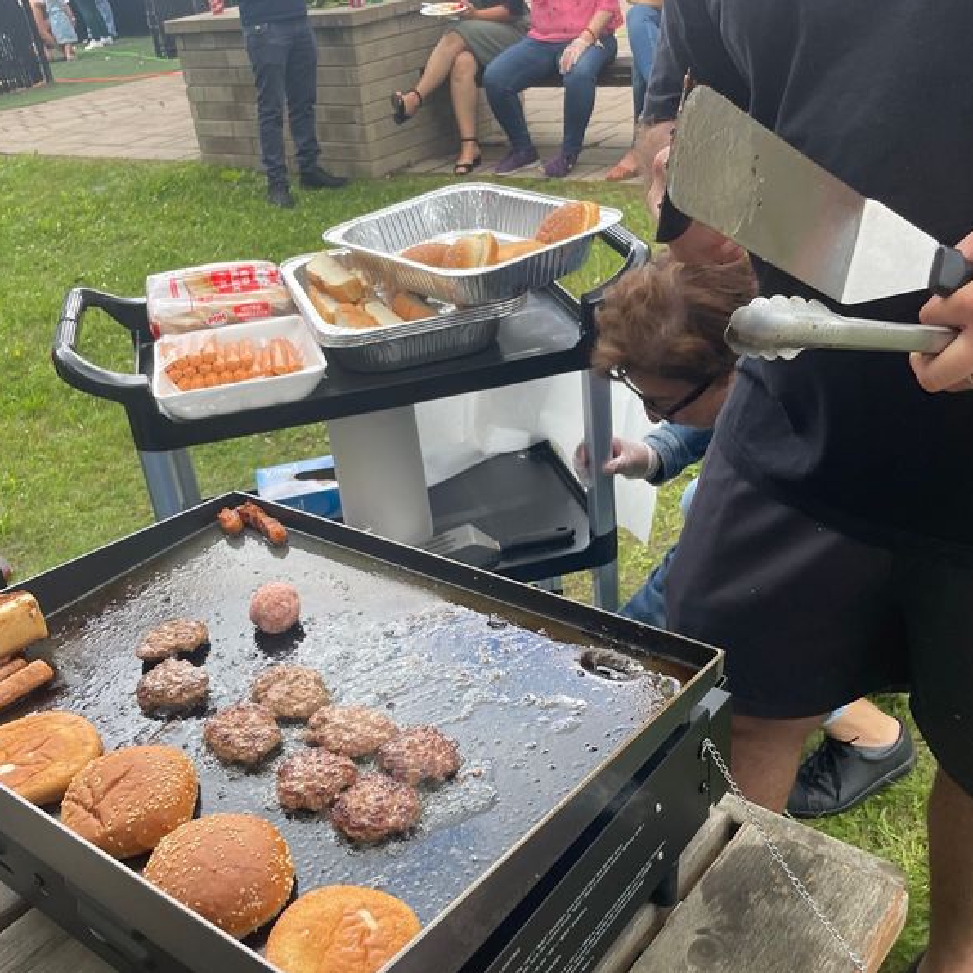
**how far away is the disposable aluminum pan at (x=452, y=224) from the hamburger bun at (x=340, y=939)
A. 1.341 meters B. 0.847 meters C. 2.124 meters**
A

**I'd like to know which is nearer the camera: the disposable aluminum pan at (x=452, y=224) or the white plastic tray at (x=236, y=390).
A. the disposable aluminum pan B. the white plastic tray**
B

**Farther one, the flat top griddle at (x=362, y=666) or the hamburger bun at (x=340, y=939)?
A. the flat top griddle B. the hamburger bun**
A

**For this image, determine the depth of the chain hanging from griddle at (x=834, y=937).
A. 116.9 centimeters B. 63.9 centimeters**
A

